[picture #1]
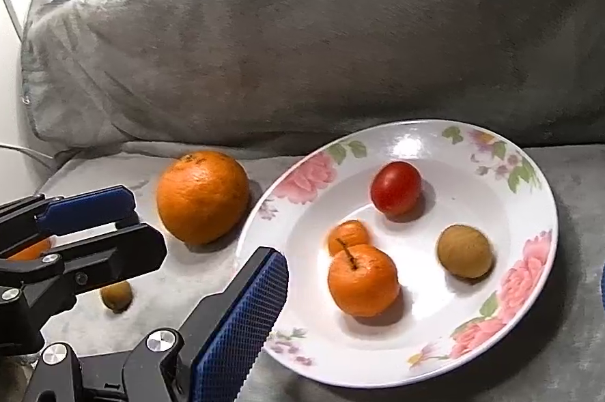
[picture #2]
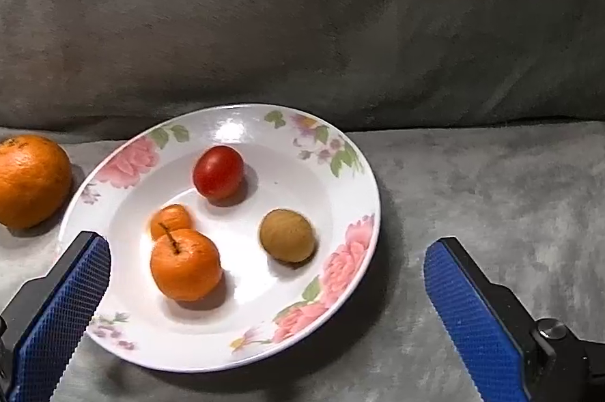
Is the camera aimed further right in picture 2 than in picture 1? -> Yes
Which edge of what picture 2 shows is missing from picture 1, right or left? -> Right
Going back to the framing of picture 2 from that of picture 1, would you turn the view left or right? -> Right
